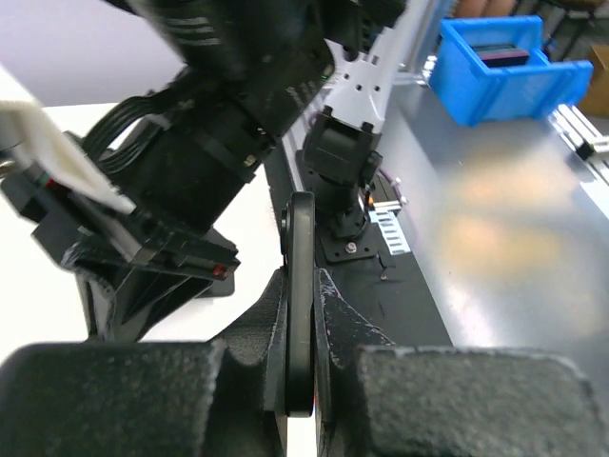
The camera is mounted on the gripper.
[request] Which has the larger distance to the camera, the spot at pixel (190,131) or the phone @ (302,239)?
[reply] the spot at pixel (190,131)
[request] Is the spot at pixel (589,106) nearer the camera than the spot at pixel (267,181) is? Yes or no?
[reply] no
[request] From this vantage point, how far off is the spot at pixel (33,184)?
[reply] approx. 14.2 cm
